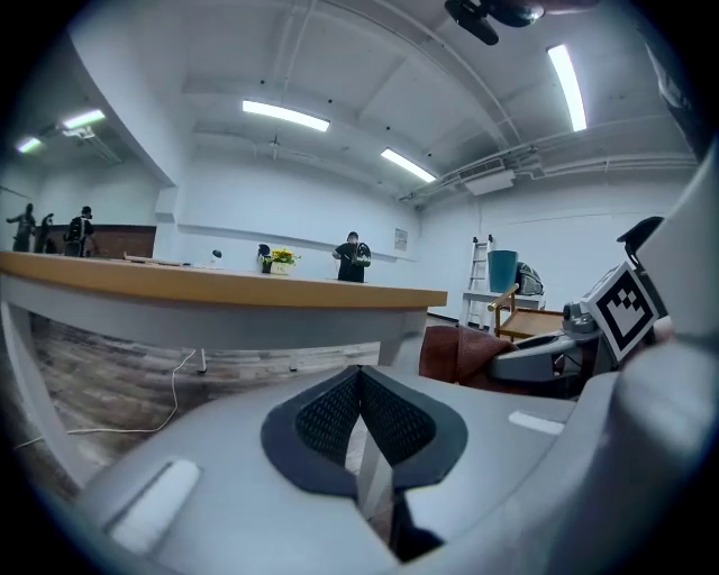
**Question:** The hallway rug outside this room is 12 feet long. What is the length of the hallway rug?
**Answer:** The hallway rug is 12 feet long.

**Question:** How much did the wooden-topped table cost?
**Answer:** Can't tell from the photo.

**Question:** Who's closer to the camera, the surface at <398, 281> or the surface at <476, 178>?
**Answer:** The surface at <476, 178>

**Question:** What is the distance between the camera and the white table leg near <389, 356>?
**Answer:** 0.24 m

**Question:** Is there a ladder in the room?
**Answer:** Yes, there is.

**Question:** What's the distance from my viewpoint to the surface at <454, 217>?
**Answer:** 3.61 m

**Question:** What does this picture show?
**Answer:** A fisheye view from a gripper with dark jaws shows a white-walled room with a long wood-topped table, yellow flowers, a ladder and a few people in the background.

